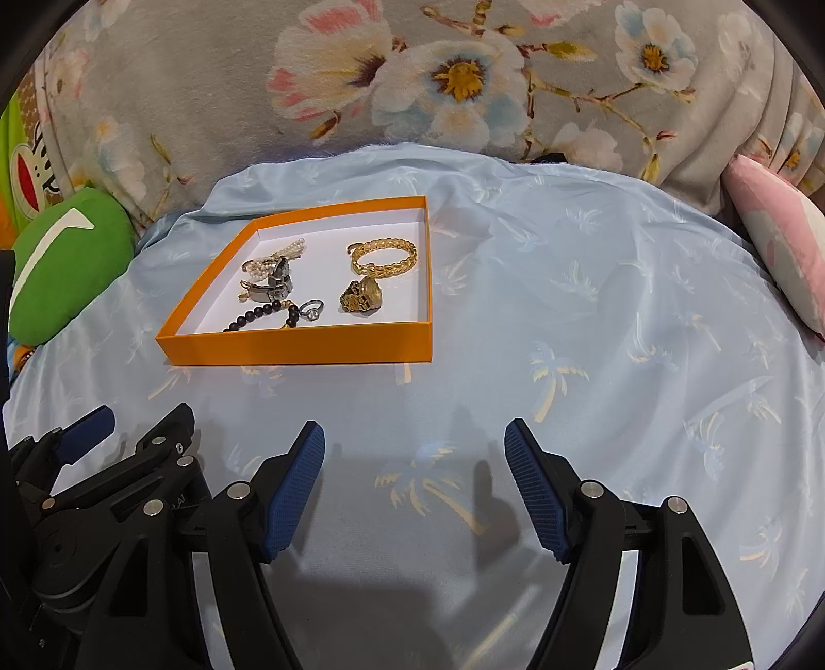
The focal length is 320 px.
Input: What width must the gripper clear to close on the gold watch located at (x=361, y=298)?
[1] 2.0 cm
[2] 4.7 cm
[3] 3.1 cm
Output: [3] 3.1 cm
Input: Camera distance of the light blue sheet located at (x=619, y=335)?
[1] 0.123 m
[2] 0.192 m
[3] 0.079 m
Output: [2] 0.192 m
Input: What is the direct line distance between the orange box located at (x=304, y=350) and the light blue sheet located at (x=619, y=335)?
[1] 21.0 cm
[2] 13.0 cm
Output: [1] 21.0 cm
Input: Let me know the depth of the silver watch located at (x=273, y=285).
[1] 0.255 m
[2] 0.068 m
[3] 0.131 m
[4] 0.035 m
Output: [1] 0.255 m
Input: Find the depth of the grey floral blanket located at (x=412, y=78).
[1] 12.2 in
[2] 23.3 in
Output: [1] 12.2 in
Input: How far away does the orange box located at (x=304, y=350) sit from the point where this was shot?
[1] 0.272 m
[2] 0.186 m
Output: [2] 0.186 m
